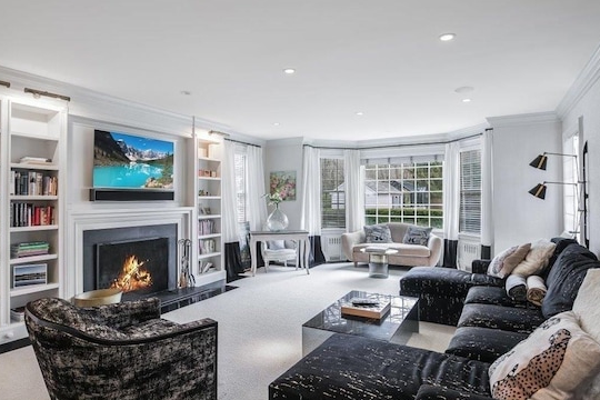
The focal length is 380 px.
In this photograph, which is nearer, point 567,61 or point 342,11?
point 342,11

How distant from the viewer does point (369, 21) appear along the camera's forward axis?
2540 millimetres

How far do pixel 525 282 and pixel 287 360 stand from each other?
2.17 metres

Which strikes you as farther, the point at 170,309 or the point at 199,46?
the point at 170,309

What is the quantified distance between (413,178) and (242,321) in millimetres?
4949

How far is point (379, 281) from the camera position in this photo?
6104 mm

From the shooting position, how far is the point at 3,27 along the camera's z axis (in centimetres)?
253

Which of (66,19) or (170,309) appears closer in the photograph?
(66,19)

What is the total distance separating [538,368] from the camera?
4.98ft

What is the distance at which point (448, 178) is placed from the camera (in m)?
7.07

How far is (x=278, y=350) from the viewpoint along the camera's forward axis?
11.1 ft

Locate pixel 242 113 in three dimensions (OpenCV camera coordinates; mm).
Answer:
(-818, -1224, 5309)

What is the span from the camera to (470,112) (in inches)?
211

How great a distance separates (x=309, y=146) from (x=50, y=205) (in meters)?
4.81

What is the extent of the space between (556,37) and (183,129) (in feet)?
14.7

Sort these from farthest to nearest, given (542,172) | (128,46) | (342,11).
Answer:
(542,172) → (128,46) → (342,11)

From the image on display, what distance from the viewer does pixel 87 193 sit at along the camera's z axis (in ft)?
14.0

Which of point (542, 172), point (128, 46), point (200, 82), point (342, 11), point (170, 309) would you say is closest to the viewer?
point (342, 11)

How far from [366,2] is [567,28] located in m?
1.53

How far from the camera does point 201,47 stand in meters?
2.92

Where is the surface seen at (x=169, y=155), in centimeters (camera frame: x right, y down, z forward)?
(-183, -63, 522)

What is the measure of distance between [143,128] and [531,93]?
4730 millimetres

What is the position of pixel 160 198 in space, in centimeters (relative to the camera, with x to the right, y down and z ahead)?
(-190, -2, 507)
